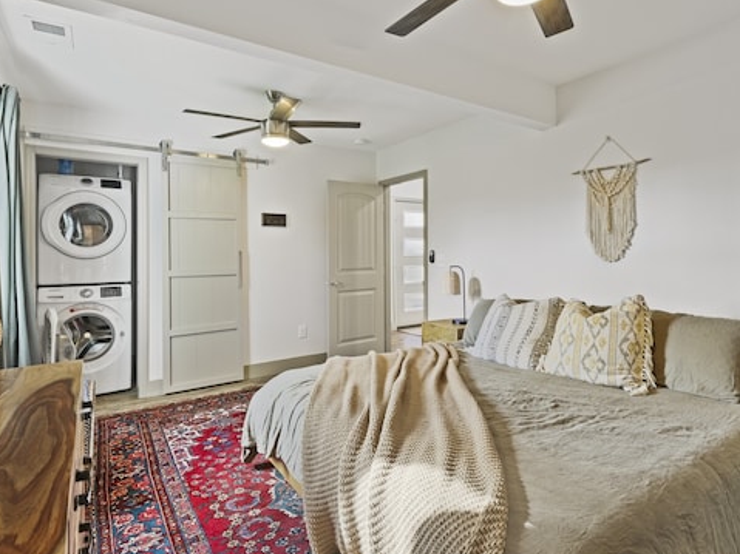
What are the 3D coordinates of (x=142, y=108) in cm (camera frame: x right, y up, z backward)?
(-188, 140, -380)

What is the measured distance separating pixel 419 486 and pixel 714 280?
2.30m

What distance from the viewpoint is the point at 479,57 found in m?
2.84

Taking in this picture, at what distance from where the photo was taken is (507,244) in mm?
3727

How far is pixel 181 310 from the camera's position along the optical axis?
423cm

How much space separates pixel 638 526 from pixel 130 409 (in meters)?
3.70

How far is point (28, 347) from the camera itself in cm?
291

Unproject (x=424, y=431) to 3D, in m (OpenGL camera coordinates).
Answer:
(0.19, -0.55, -1.63)

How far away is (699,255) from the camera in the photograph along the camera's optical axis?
2.62 metres

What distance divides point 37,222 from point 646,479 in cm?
432

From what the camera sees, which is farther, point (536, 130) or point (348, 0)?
point (536, 130)

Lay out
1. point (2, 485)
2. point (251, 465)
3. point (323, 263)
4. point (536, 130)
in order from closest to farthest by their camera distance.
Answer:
point (2, 485), point (251, 465), point (536, 130), point (323, 263)

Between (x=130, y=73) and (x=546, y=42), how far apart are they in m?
2.67

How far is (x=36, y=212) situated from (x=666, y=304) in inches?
182

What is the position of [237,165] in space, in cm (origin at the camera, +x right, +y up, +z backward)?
(-128, 108, -444)

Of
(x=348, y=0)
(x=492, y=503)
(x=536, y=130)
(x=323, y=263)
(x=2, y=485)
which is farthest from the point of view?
(x=323, y=263)

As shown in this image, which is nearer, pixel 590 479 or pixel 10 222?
pixel 590 479

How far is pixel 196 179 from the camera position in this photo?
428 cm

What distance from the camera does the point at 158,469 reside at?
2713 mm

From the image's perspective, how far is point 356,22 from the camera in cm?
238

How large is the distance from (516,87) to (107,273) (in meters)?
3.67

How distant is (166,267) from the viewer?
415 cm

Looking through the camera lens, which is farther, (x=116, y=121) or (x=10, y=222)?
(x=116, y=121)
